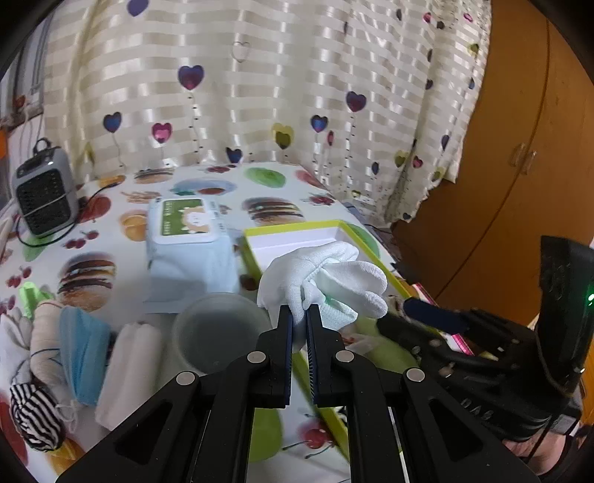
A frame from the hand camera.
| pixel (112, 238) camera range | 24.6 cm |
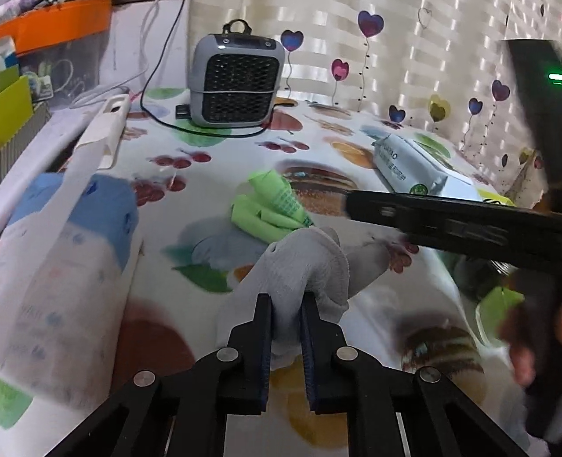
| pixel (410, 153) camera range | 29.2 cm |
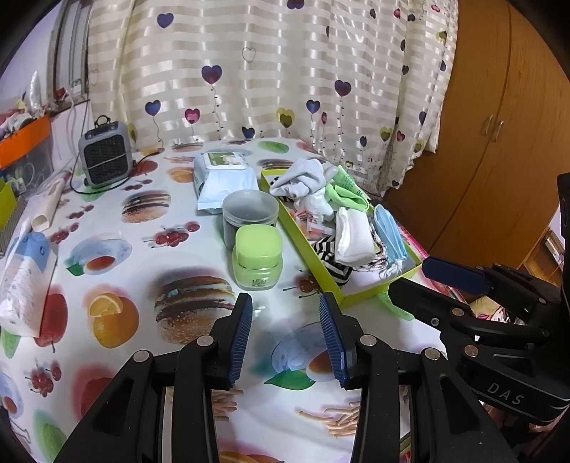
| pixel (260, 421) camera range | 14.2 cm |
